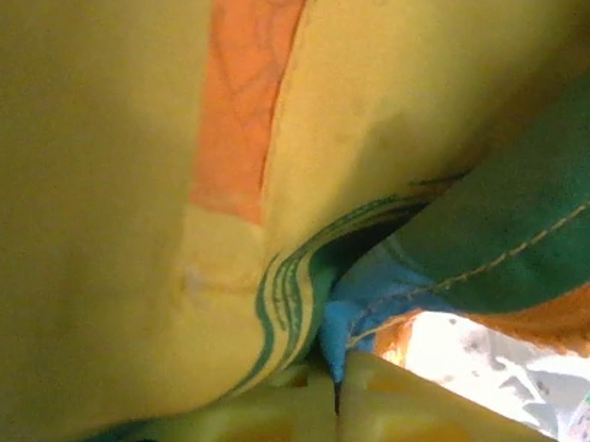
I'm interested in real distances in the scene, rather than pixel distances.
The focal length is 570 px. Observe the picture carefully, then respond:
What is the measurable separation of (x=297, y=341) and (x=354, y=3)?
4.9 centimetres

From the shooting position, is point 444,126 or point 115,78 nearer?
point 115,78

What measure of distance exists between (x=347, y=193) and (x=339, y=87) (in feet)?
0.053

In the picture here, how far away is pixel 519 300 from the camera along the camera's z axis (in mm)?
72

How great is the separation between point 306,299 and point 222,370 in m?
0.016

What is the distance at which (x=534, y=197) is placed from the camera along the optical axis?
70mm

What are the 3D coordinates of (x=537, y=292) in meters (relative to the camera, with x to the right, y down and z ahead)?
(0.031, 0.009, 0.071)

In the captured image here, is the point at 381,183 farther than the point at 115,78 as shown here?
Yes

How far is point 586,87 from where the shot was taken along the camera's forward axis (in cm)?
7.1

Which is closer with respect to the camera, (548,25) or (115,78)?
(115,78)

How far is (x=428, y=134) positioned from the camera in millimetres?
85

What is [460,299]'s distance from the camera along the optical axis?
0.251ft

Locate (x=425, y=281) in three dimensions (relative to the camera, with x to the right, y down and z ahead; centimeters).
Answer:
(1.8, 0.8, 7.8)

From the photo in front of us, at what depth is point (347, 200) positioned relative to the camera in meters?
0.083

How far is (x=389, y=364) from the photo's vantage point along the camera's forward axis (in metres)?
0.085

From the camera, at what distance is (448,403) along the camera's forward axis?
0.244 feet

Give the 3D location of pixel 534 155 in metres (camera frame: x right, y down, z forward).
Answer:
(0.032, -0.009, 0.072)

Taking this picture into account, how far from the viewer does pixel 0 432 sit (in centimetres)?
7.0
